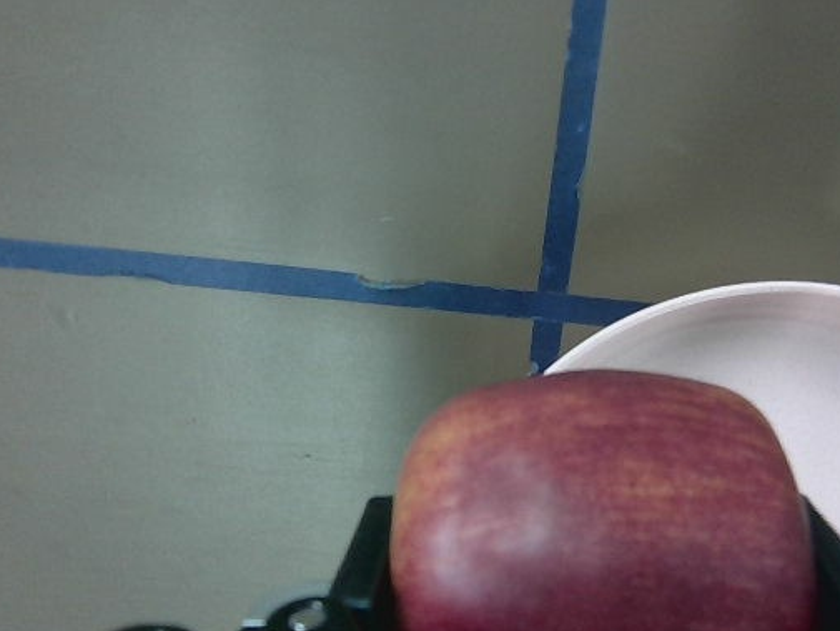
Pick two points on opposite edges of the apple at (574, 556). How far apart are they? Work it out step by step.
True size ≈ 6.6 cm
Endpoints: (390, 556), (812, 556)
Apparent size = 812 - 390 = 422 px
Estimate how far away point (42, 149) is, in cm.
23.6
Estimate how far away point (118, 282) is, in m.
0.252
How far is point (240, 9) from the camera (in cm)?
22.3
